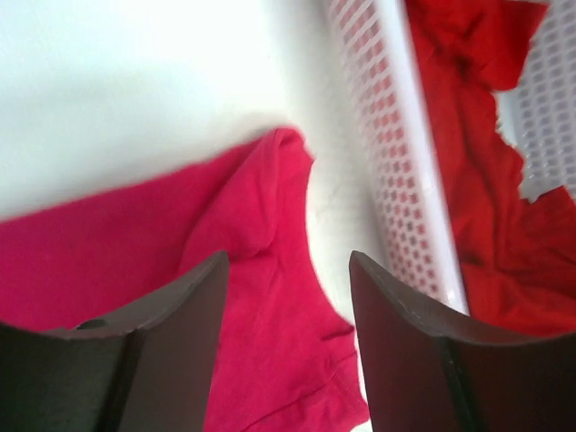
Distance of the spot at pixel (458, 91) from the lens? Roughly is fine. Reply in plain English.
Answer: 305 millimetres, roughly.
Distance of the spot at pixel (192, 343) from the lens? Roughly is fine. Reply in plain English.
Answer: 95 millimetres, roughly.
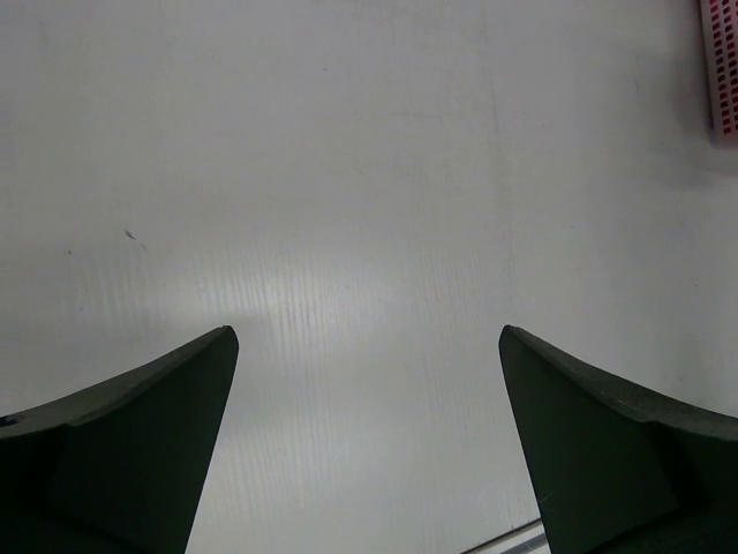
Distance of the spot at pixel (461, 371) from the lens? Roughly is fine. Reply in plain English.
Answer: 373 millimetres, roughly.
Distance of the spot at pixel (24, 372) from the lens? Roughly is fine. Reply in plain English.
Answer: 250 millimetres, roughly.
